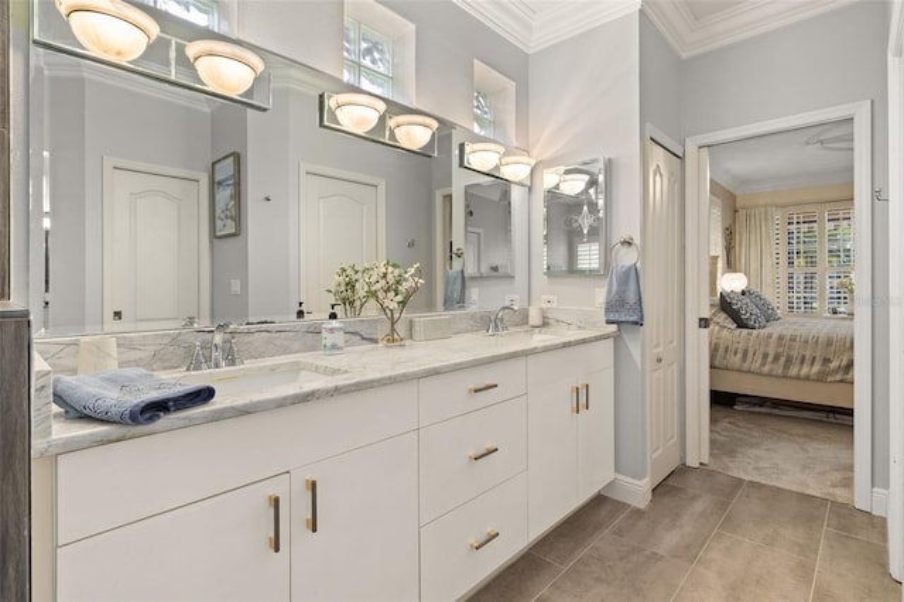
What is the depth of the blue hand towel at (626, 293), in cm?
243.2
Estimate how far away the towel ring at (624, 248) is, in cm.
251.2
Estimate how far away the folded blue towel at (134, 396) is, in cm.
90.6
